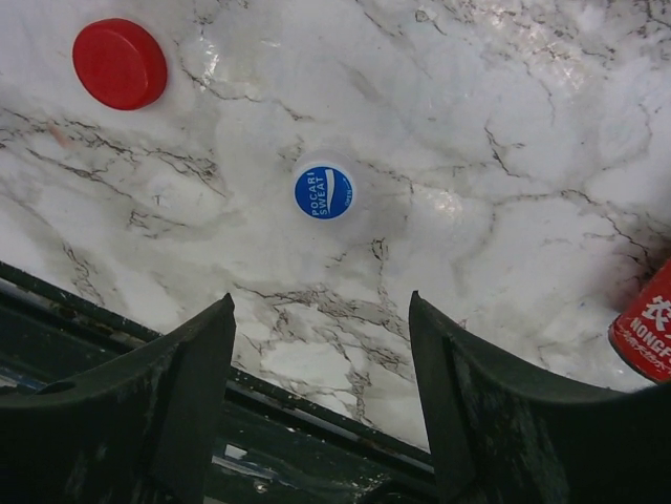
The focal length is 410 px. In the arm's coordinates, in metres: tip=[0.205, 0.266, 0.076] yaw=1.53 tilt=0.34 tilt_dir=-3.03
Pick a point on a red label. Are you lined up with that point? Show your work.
Red label: at (642, 331)
Where the gripper would land: (332, 230)
Offset right in the picture: about 0.141 m
Offset up in the picture: about -0.032 m
Picture right, in the arm's axes = (cos(yaw), sin(yaw)) = (cos(1.53), sin(1.53)) = (0.041, 0.999)
Picture up, in the arm's axes = (-sin(yaw), cos(yaw)) = (-0.999, 0.041)
Move = offset right * picture right + offset up * picture up = 0.141 * (0.041, 0.999) + (-0.032) * (-0.999, 0.041) = (0.038, 0.140) m
Target = tip + move = (0.205, 0.266) + (0.038, 0.140) = (0.243, 0.406) m
Distance to move = sqrt(0.038^2 + 0.140^2) = 0.145 m
Lined up (within 0.02 m)? 0.145 >= 0.02, so no
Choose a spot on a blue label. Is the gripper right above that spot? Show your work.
Blue label: at (325, 191)
Where the gripper would land: (332, 230)
Offset right in the picture: about -0.001 m
Offset up in the picture: about 0.027 m
Picture right, in the arm's axes = (cos(yaw), sin(yaw)) = (cos(1.53), sin(1.53)) = (0.041, 0.999)
Picture up, in the arm's axes = (-sin(yaw), cos(yaw)) = (-0.999, 0.041)
Move = offset right * picture right + offset up * picture up = -0.001 * (0.041, 0.999) + 0.027 * (-0.999, 0.041) = (-0.027, 0.000) m
Target = tip + move = (0.205, 0.266) + (-0.027, 0.000) = (0.178, 0.266) m
Distance to move = sqrt((-0.027)^2 + 0.000^2) = 0.027 m
Lined up (within 0.02 m)? 0.027 >= 0.02, so no
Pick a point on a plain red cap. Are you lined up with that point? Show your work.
Plain red cap: at (120, 60)
Where the gripper would land: (332, 230)
Offset right in the picture: about -0.077 m
Offset up in the picture: about 0.078 m
Picture right, in the arm's axes = (cos(yaw), sin(yaw)) = (cos(1.53), sin(1.53)) = (0.041, 0.999)
Picture up, in the arm's axes = (-sin(yaw), cos(yaw)) = (-0.999, 0.041)
Move = offset right * picture right + offset up * picture up = -0.077 * (0.041, 0.999) + 0.078 * (-0.999, 0.041) = (-0.081, -0.074) m
Target = tip + move = (0.205, 0.266) + (-0.081, -0.074) = (0.124, 0.192) m
Distance to move = sqrt((-0.081)^2 + (-0.074)^2) = 0.110 m
Lined up (within 0.02 m)? 0.110 >= 0.02, so no
